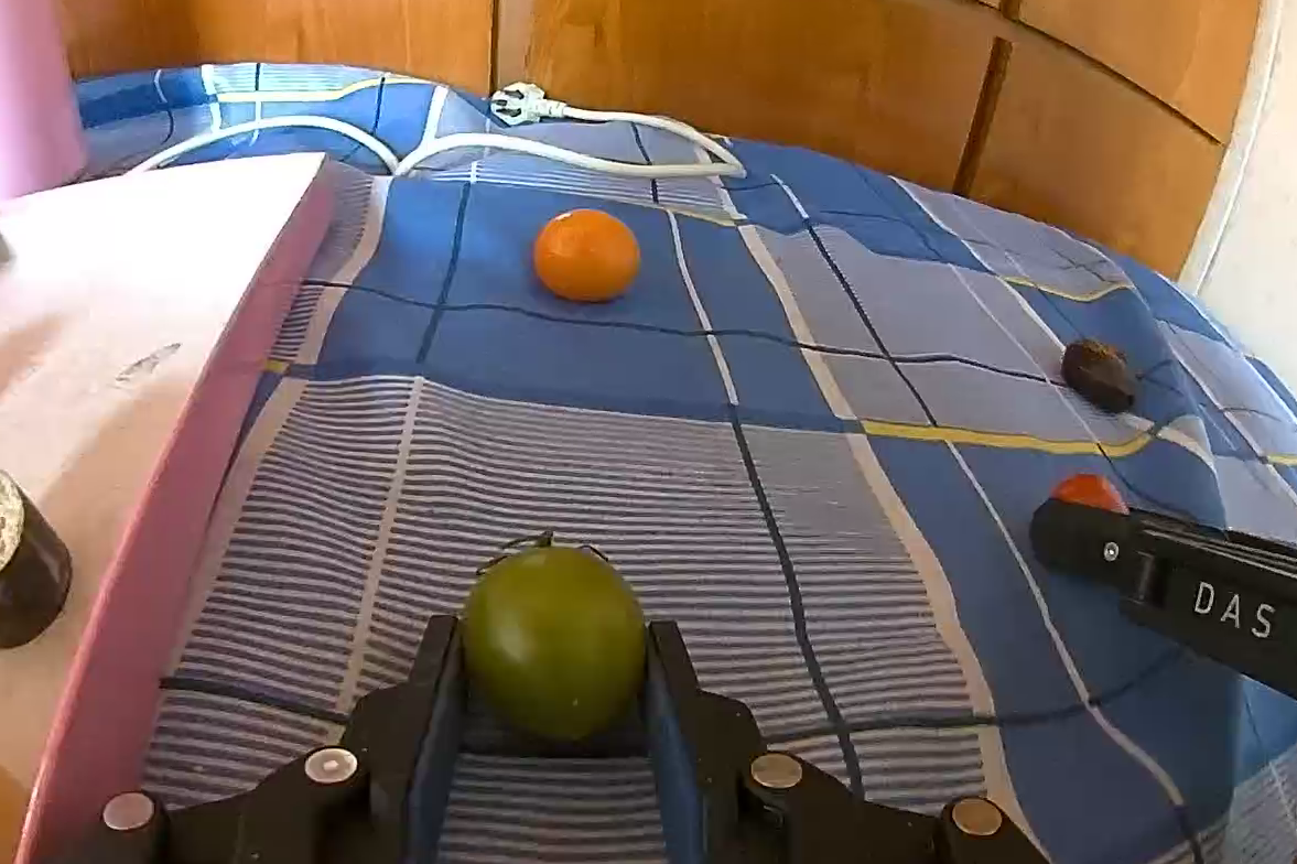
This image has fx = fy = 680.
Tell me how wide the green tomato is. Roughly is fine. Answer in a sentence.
From the image, the width of the green tomato is estimated at 3 centimetres.
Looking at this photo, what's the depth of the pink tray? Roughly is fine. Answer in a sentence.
From the look of it, the pink tray is 13 centimetres from the camera.
